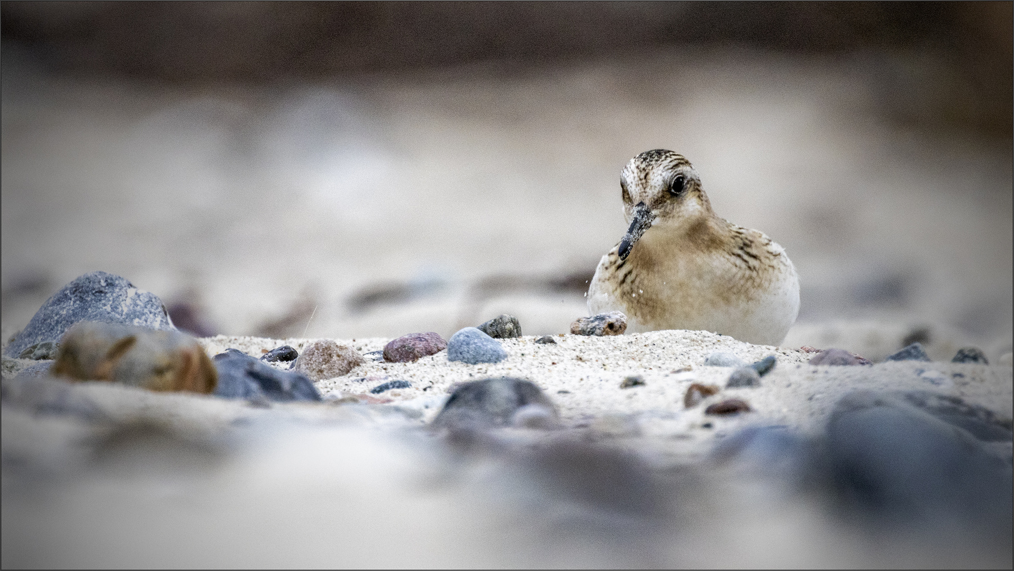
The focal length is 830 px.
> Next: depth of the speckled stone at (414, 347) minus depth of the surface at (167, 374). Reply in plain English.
By about 11.4 cm.
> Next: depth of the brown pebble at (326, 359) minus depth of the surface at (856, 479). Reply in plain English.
By about 13.3 cm.
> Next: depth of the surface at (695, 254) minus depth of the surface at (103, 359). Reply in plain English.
By about 15.5 cm.
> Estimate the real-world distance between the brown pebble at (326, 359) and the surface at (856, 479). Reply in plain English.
Close to 17.9 cm.
